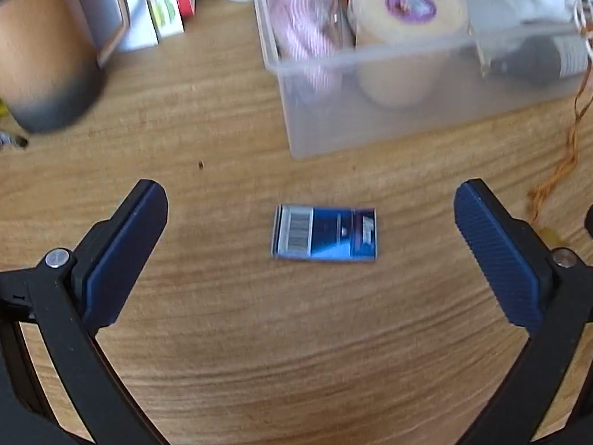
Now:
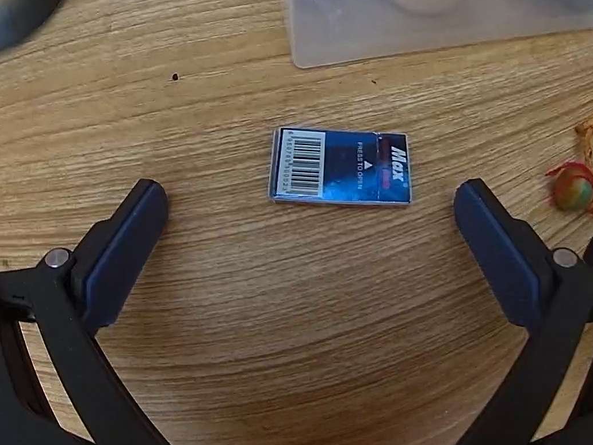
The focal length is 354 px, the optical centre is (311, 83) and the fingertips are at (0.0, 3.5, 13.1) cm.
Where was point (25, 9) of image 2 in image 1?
[71, 100]
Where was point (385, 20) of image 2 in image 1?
[365, 116]
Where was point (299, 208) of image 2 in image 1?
[294, 262]
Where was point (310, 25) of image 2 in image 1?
[303, 124]
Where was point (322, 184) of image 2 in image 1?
[311, 246]
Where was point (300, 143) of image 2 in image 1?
[295, 216]
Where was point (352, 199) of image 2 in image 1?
[332, 256]
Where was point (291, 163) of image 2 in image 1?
[288, 231]
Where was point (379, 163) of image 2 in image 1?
[353, 231]
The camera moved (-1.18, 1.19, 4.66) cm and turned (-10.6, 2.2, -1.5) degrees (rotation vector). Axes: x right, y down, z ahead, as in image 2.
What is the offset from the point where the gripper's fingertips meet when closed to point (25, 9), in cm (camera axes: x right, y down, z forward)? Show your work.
Match in image 1: (71, 100)
Lens distortion: too large to triangulate
Depth by eye ≈ 14.4 cm
Right of the camera ≈ -15.8 cm
Down from the camera ≈ -4.1 cm
Offset = (right, down, depth) - fingertips = (-15.8, -4.1, 14.4) - (0.0, 3.5, 13.1) = (-15.8, -7.6, 1.3) cm
Would the fingertips close on that exact spot? no
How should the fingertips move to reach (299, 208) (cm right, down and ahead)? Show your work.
Match in image 1: (294, 262)
Lens distortion: too large to triangulate
Depth by eye ≈ 11.5 cm
Right of the camera = (x - centre x) × depth / focal length = (299 - 311) × 11.5 / 354 = -0.4 cm
Down from the camera = (y - centre y) × depth / focal length = (208 - 83) × 11.5 / 354 = 4.1 cm
Offset = (right, down, depth) - fingertips = (-0.4, 4.1, 11.5) - (0.0, 3.5, 13.1) = (-0.4, 0.6, -1.6) cm
Would the fingertips close on that exact spot? yes
